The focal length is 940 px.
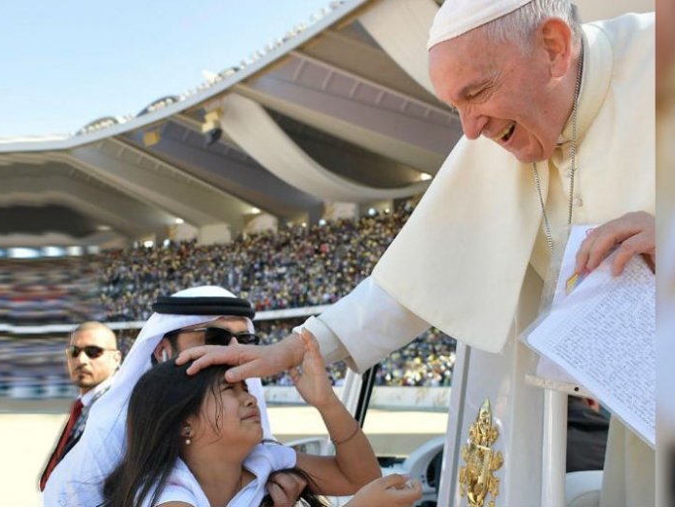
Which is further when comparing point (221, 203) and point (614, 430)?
point (221, 203)

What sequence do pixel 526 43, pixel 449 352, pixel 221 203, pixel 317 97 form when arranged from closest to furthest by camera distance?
pixel 526 43, pixel 449 352, pixel 317 97, pixel 221 203

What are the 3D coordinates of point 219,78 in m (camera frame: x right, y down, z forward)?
(-3.50, -5.19, 27.70)

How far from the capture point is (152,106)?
30495 mm

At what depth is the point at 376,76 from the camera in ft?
82.9

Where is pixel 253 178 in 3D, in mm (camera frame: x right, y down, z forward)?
(-2872, -2554, 32019)

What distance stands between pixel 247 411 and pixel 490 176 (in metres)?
0.91

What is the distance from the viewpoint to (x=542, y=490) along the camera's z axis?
2231mm

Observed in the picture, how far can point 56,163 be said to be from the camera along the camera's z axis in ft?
11.7

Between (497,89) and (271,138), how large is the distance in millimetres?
25680

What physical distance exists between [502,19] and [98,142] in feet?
101

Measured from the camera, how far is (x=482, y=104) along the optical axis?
2.27m

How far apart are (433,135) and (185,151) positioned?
949cm

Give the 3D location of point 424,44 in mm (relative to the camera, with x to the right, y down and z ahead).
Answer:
(1939, -4678, 21041)

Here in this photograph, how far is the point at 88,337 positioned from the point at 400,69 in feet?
68.2

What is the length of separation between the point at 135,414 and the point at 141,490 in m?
0.27

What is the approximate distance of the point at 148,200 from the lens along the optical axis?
3408 cm

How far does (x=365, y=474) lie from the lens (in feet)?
8.53

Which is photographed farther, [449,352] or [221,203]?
[221,203]

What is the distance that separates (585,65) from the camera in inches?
92.4

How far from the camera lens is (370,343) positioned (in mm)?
2641

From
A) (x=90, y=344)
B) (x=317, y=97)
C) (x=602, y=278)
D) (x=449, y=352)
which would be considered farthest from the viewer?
(x=317, y=97)
